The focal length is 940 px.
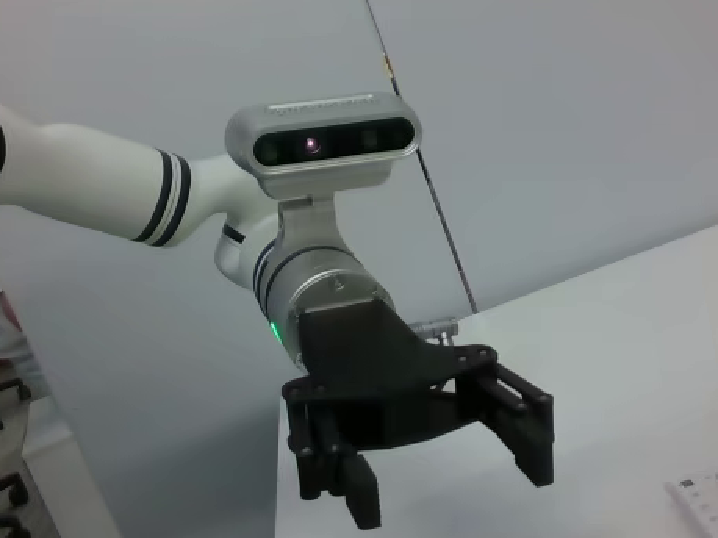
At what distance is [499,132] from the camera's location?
846 mm

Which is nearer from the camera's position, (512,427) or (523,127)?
(512,427)

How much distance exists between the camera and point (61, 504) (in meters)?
1.508

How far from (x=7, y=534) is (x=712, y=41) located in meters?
2.033

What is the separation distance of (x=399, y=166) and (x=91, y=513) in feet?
3.075

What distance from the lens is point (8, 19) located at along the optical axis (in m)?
0.795

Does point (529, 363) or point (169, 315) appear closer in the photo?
point (529, 363)

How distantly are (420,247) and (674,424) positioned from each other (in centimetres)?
35.8

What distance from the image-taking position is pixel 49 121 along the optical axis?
81.5cm

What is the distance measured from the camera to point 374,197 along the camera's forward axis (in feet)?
2.815

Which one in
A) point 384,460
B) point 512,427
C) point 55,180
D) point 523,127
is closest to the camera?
point 512,427

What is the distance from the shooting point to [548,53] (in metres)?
0.831

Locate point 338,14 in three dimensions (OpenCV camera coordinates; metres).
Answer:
(-0.017, -0.218, 0.812)

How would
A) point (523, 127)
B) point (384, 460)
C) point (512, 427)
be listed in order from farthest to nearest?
1. point (523, 127)
2. point (384, 460)
3. point (512, 427)

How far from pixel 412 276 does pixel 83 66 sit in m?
0.342

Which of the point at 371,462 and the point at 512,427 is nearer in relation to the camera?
the point at 512,427

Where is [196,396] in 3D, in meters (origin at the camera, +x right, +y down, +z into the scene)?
(-0.151, 0.118, 0.883)

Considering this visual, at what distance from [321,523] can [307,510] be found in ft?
0.083

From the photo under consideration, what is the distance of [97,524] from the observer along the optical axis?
151.9 centimetres

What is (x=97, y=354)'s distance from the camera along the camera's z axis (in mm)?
862

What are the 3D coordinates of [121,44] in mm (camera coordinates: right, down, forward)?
(-201, -190, 805)

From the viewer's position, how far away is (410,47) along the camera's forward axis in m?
0.823

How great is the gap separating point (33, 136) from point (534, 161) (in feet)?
1.567
